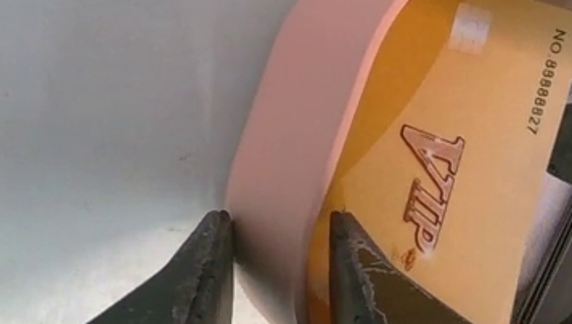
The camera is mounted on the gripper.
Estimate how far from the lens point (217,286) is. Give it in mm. 107 millimetres
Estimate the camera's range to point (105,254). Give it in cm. 14.9 centimetres
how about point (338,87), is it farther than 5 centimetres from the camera yes
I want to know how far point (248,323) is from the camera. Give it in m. 0.171 metres
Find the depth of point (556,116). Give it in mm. 159 millimetres
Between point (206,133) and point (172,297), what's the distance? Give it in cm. 6.3 centimetres
